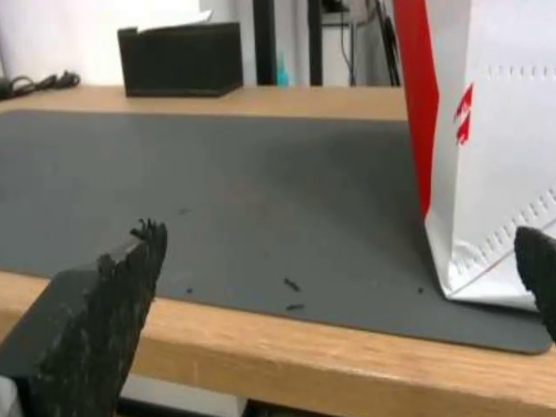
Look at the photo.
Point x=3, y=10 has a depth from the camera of 1062 millimetres.
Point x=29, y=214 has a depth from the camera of 407 millimetres.
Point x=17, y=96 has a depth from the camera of 938 millimetres.
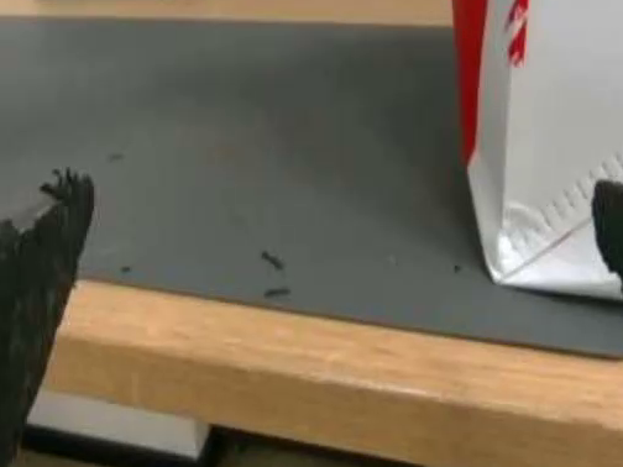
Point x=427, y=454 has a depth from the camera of 215 millimetres.
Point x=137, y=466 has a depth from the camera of 1299 millimetres.
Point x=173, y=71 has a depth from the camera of 504 millimetres.
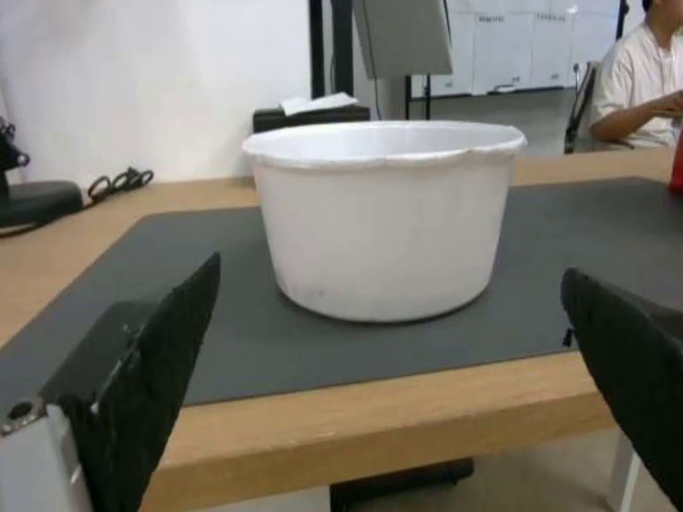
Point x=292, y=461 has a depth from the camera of 224 millimetres.
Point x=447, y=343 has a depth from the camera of 286 millimetres.
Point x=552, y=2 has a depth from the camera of 2960 millimetres.
